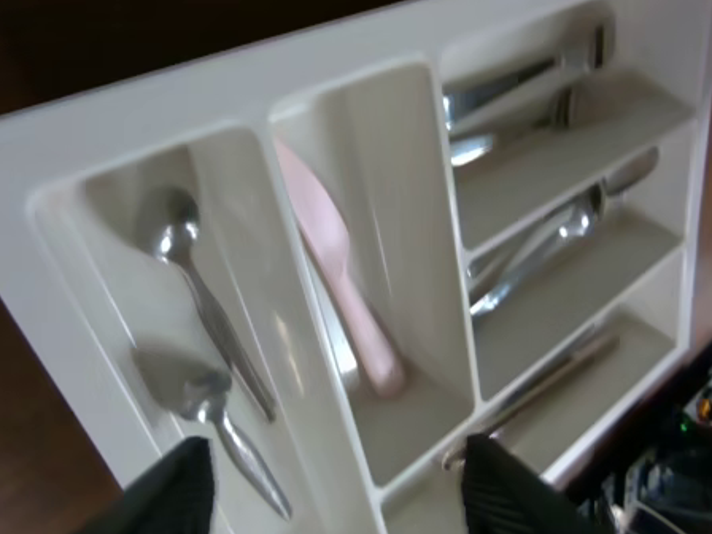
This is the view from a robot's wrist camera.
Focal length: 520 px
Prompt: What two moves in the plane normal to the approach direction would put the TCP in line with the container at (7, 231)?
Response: 9.2 cm left, 2.2 cm up

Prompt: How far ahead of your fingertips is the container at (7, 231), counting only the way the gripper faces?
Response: roughly 6.3 cm

